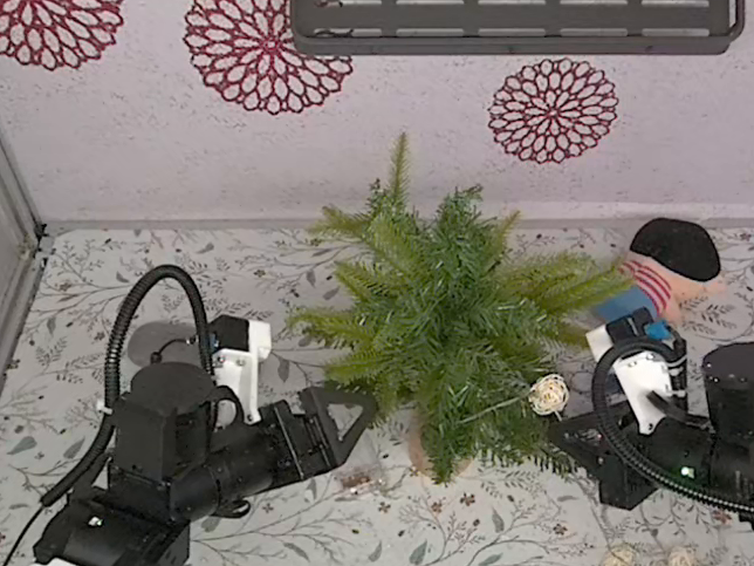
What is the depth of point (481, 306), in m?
0.753
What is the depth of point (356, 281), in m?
0.792
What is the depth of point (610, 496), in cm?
67.7
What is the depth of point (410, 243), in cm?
72.6
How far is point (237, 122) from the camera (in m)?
1.152
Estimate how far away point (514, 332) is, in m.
0.779
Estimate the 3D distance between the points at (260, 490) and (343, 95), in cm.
60.5
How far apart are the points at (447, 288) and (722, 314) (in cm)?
53.3
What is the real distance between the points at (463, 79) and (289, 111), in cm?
23.0
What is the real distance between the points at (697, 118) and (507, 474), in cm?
54.3
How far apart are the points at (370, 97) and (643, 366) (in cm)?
59.1
